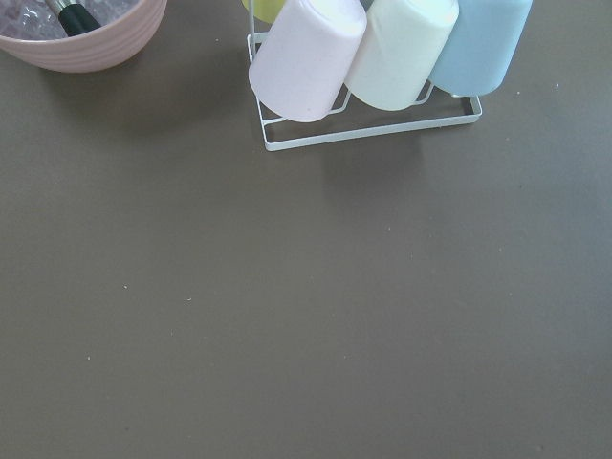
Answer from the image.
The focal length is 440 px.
Give me the range from the camera to the surface at column 498, row 299. Report lengths in mm. Format: JSON
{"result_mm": 416}
Estimate, in the real 3D scene, the distance from the surface at column 486, row 399 to the surface at column 498, row 299. Report lengths in mm. Format: JSON
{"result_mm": 90}
At what distance from the camera does the surface at column 555, row 313 appear? Report lengths in mm. Format: JSON
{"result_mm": 416}
What's the depth to the surface at column 66, row 185? Report lengths in mm. Format: JSON
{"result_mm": 422}
What's the range from the camera to the surface at column 13, row 259? Report lengths in mm. Format: JSON
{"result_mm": 398}
Give me the range from the camera to the surface at column 572, row 410. Report lengths in mm. Format: JSON
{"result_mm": 391}
